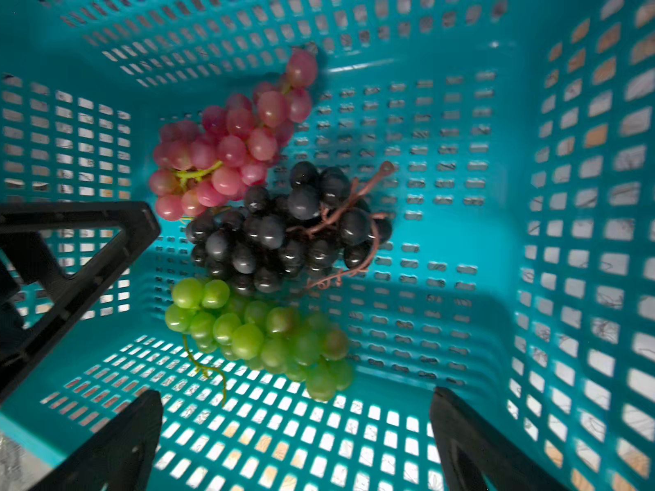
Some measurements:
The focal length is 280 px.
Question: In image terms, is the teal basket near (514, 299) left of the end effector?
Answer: Nope

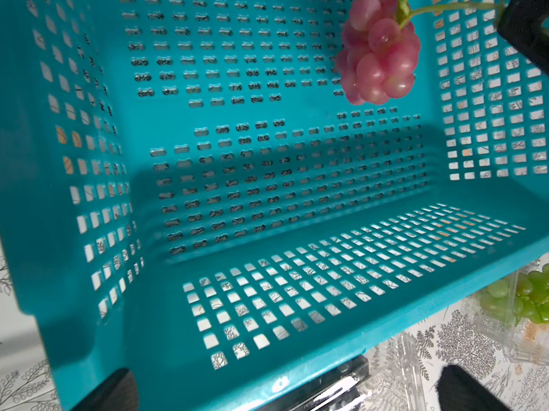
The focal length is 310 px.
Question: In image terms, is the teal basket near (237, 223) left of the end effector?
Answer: Yep

